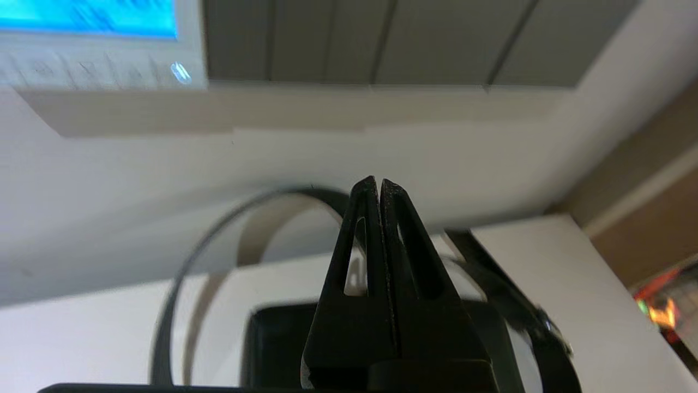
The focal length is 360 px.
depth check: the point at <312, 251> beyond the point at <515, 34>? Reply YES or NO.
YES

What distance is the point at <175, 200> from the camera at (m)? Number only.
0.248

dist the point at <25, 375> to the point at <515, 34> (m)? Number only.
0.362

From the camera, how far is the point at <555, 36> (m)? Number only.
0.213

